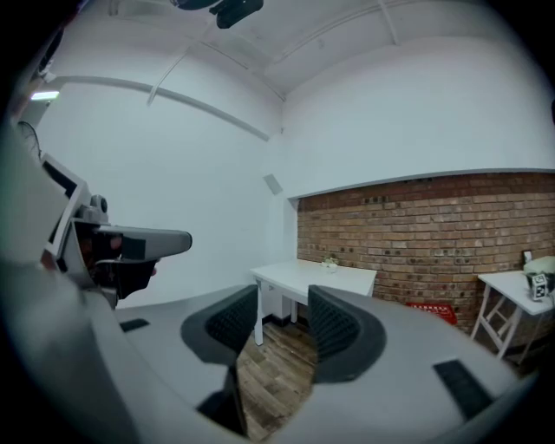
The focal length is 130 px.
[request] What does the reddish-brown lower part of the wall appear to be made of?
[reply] Brick
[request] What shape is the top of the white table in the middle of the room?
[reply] Rectangular
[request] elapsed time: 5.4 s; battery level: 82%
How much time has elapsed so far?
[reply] The elapsed time is 5.4 s.
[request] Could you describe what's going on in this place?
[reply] The view looks past a pair of dark gripper fingers into a bright room with high white walls and a wood-look floor. White tables stand near a section of exposed brick, with a small plant on one and a few items on another. Part of another mechanical arm or gripper reaches in from the left.
[request] i need the depth for the container at (329,262)
Measure in inches.
[reply] 40.2 inches
